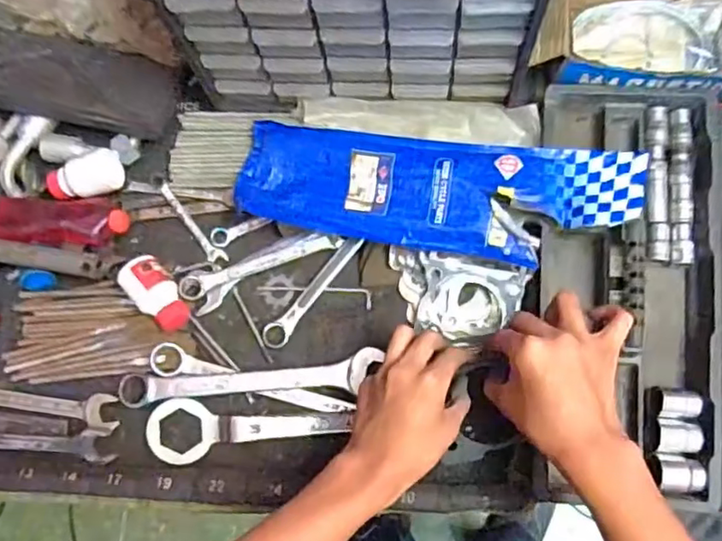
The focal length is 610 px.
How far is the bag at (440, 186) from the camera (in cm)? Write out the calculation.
Endpoints: (237, 176), (644, 210)
Physical span ≈ 38.1 cm
Span in pixels = √((644 − 237)² + (210 − 176)²) = 408 px
Depth = focal length × physical span / span in pixels = 610 × 38.1 / 408 = 57.0 cm
